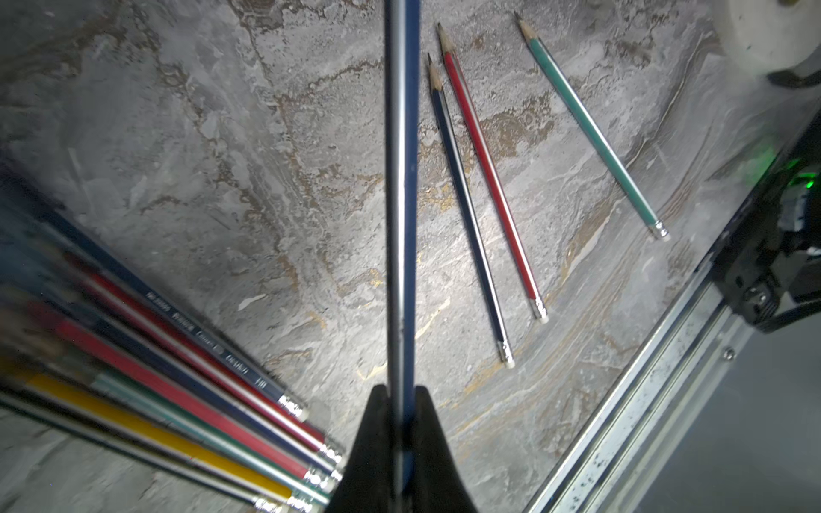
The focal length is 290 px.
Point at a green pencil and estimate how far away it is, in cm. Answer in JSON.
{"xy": [540, 52], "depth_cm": 17.3}
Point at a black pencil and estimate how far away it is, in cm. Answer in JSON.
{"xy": [437, 95], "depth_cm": 16.1}
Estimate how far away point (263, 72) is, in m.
0.143
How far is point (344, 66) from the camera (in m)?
0.152
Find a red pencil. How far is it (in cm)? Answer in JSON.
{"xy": [449, 50], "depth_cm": 15.9}
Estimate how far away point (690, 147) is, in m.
0.216
